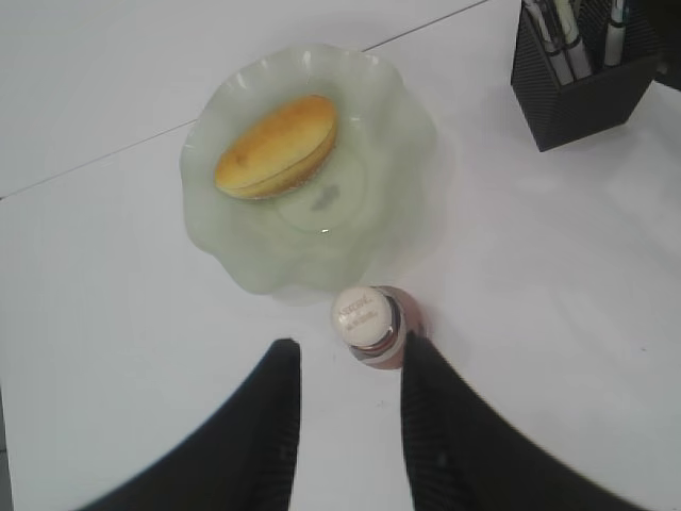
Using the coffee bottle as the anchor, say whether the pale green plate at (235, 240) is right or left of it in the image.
left
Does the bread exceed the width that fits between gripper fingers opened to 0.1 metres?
No.
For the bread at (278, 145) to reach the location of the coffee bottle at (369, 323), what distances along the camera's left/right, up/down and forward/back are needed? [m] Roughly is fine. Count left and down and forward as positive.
[-0.07, 0.12, -0.15]
